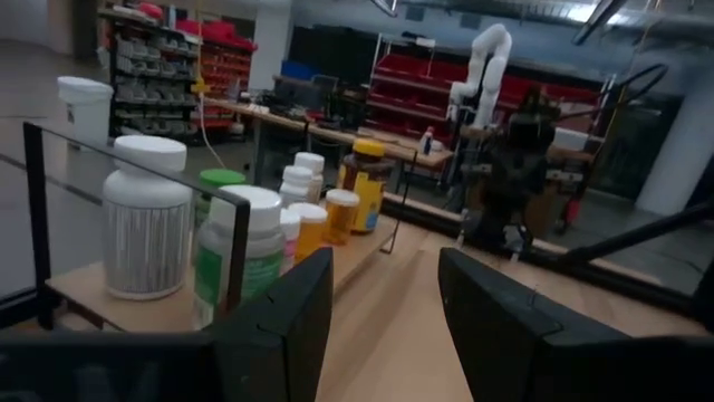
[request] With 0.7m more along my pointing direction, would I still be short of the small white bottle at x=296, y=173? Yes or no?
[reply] no
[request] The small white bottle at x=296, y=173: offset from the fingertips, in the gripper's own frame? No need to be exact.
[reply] left 4in, down 3in and forward 15in
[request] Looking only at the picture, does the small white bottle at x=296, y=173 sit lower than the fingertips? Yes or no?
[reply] no
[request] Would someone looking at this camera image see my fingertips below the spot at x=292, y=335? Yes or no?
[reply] no
